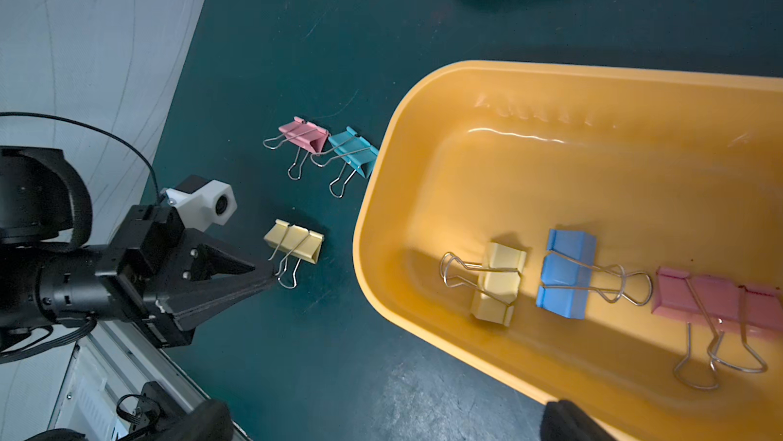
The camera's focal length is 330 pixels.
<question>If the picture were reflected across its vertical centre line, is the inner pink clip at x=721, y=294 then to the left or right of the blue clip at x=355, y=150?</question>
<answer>left</answer>
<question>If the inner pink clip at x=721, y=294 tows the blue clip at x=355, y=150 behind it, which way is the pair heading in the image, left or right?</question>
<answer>right</answer>
